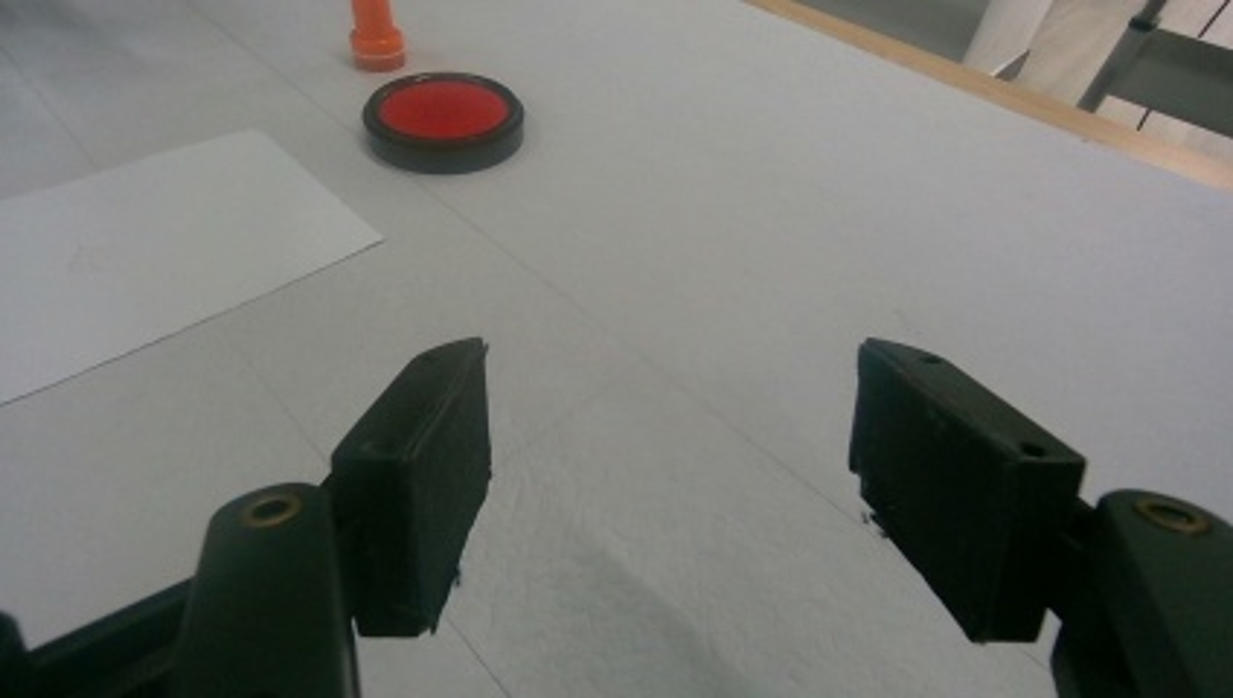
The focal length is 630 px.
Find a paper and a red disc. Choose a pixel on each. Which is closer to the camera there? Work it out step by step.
Paper: pixel (146, 245), depth ≈ 21.8 cm
Red disc: pixel (437, 109), depth ≈ 27.6 cm
Comparison: 21.8 < 27.6
Closer: paper
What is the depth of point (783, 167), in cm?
28.9
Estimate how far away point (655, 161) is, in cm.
28.4
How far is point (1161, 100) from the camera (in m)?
1.27
